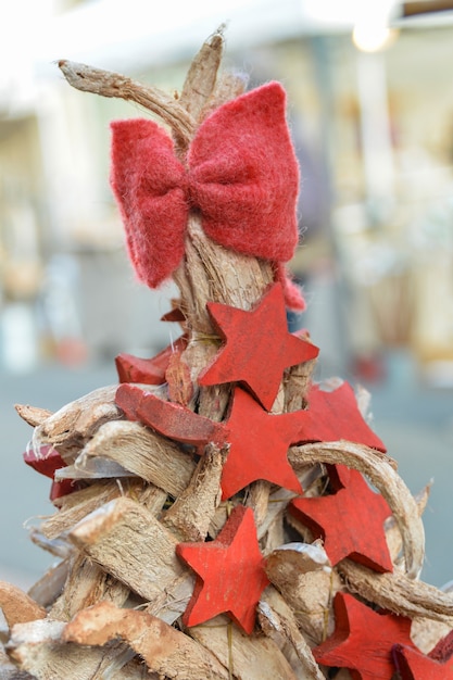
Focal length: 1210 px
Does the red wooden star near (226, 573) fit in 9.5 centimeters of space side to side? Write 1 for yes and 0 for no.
1
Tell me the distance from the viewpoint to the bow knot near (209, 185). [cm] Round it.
61
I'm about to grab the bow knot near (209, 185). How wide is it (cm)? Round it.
10
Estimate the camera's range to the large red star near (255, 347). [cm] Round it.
62
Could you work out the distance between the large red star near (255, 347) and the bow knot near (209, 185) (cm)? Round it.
9
